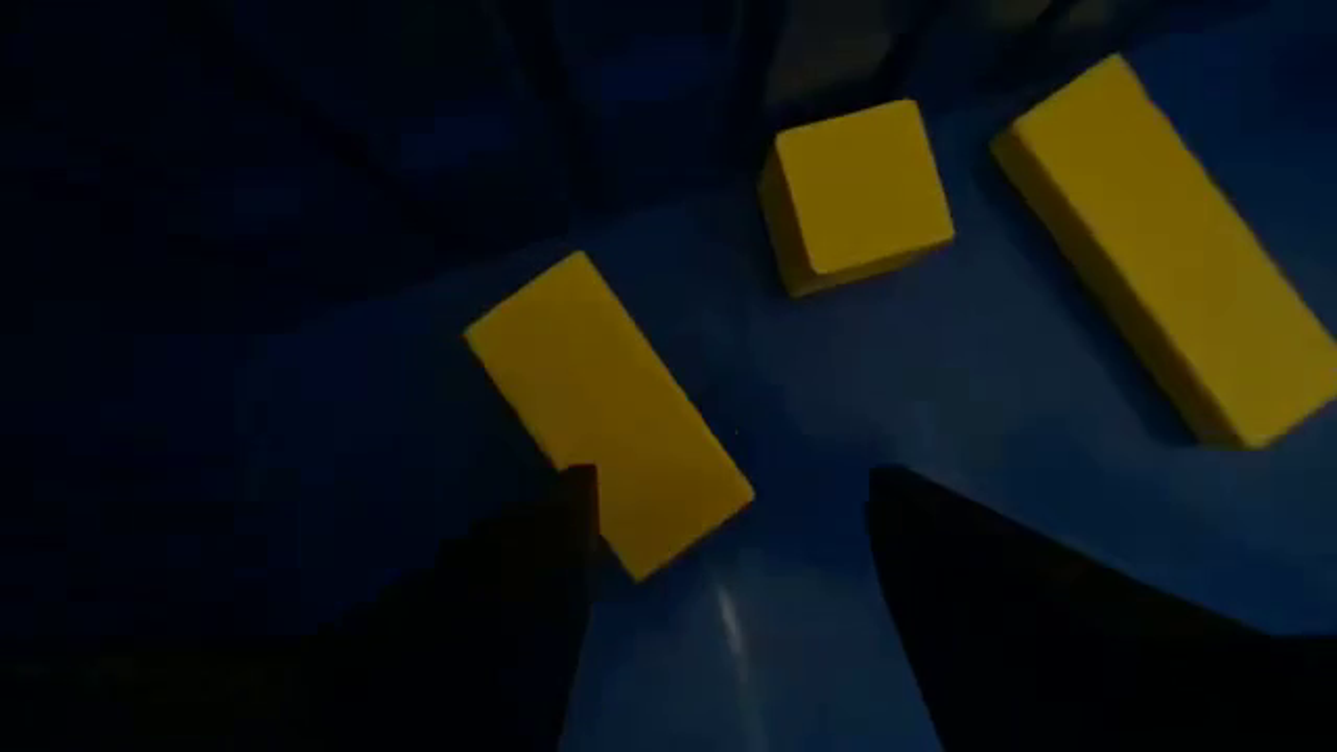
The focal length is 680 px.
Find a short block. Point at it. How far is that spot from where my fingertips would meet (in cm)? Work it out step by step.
Where the fingertips would meet: at (736, 500), depth ≈ 11.0 cm
Short block: at (855, 193), depth ≈ 12.4 cm
Ahead = object depth − fingertip depth = 12.4 − 11.0 = 1.4 cm
Right of the fingertips ≈ 2.3 cm
Down from the fingertips ≈ -5.4 cm
Straight-line distance = √(ahead² + right² + down²) = √(1.4² + 2.3² + (-5.4)²) = 6.0 cm
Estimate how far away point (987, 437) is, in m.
0.143
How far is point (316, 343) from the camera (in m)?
0.140
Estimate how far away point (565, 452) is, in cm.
11.5
